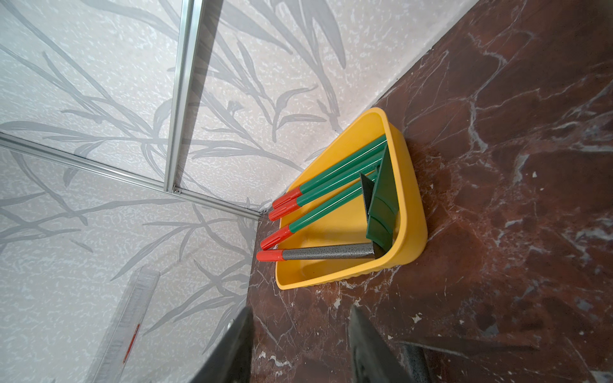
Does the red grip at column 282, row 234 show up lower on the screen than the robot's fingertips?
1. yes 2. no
2.
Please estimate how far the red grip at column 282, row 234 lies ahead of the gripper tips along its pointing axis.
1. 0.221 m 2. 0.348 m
2.
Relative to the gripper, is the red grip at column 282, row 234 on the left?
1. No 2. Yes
2.
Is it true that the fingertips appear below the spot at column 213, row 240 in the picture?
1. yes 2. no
1.
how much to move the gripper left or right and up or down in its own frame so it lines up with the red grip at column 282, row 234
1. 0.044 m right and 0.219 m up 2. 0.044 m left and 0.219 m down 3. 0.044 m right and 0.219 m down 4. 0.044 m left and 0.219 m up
2.
